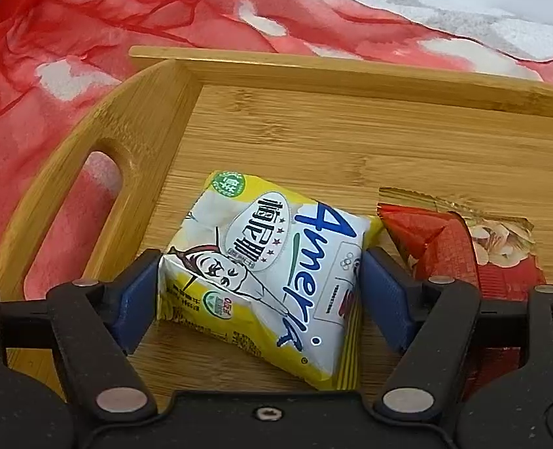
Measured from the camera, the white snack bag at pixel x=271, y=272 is 15.4cm away.
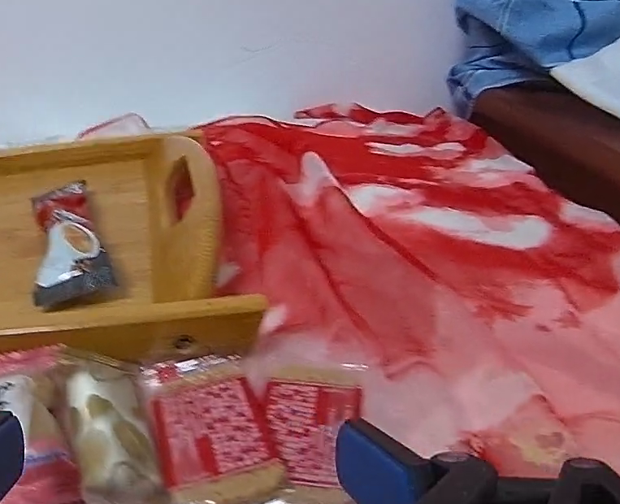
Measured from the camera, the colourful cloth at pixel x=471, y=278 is 30.4cm away.
